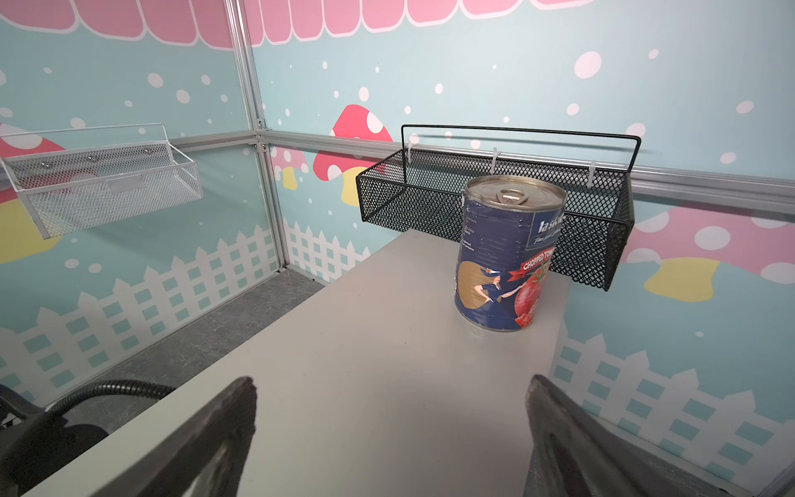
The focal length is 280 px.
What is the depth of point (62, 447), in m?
0.217
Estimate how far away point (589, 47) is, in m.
0.384
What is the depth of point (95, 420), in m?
0.526
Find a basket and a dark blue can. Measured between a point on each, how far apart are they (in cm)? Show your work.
Basket: pixel (81, 189), depth ~ 47.1 cm
Dark blue can: pixel (511, 206), depth ~ 19.1 cm
Gap across the image ~ 61.2 cm
Depth gap = 47.1 - 19.1 = 28.0 cm
Distance = sqrt(gap across the image**2 + depth gap**2) = sqrt(61.2**2 + 28.0**2) = 67.3 cm
